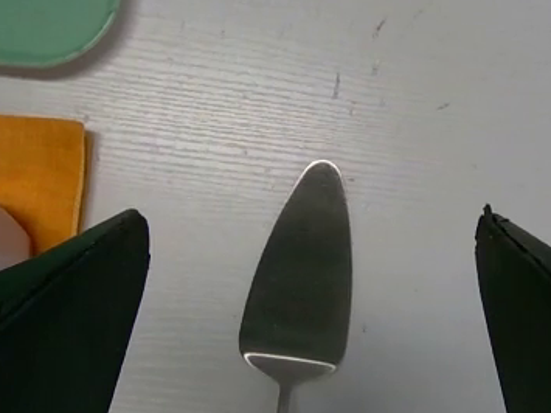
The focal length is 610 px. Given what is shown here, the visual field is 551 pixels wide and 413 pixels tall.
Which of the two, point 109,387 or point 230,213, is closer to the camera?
point 109,387

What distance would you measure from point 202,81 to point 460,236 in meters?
0.17

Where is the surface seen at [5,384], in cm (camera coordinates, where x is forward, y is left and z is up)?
(9.2, 3.8, -2.5)

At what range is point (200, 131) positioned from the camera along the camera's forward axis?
346 mm

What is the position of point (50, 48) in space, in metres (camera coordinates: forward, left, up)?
(0.345, 0.125, 0.088)

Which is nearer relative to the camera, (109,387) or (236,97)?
(109,387)

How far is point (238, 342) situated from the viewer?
342 mm

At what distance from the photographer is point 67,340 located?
0.365 ft

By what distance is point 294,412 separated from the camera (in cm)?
34.1

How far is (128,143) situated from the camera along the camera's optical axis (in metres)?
0.35

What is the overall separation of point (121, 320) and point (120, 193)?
0.22 metres

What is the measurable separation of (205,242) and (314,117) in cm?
9.3

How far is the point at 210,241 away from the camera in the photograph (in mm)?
344

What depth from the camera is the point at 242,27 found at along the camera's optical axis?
347 millimetres

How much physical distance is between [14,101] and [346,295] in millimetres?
213

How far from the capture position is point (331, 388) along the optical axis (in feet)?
1.12

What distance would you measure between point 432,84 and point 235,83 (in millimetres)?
114

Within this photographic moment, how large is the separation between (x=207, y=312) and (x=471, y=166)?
170 mm

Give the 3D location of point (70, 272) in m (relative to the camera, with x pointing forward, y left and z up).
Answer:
(0.111, 0.035, -0.011)

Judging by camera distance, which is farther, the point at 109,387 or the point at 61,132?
the point at 61,132

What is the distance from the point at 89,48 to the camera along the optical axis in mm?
340
